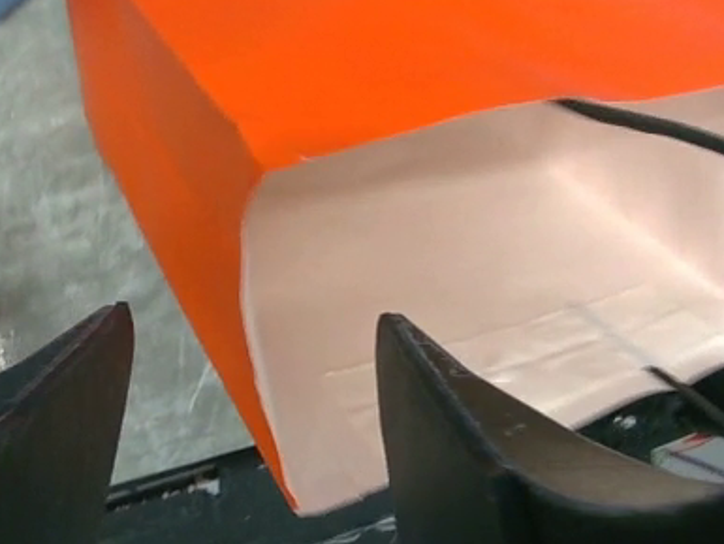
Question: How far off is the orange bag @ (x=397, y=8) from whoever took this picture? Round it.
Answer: about 8 inches

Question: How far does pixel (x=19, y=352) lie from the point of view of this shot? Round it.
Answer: about 15 inches

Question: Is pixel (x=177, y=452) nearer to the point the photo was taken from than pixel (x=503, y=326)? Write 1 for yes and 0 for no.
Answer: 0

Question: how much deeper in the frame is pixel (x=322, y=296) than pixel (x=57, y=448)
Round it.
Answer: about 8 inches

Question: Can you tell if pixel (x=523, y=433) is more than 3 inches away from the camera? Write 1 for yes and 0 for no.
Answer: 1

